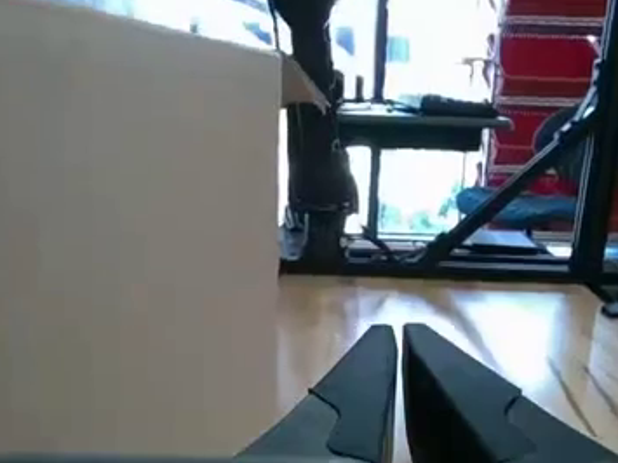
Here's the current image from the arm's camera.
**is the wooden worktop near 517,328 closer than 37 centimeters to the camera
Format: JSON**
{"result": false}

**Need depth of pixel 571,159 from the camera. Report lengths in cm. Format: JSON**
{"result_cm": 68.2}

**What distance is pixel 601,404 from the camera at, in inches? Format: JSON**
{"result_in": 17.4}

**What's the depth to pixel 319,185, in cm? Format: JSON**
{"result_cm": 71.1}

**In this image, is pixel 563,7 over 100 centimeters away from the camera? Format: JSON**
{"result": true}

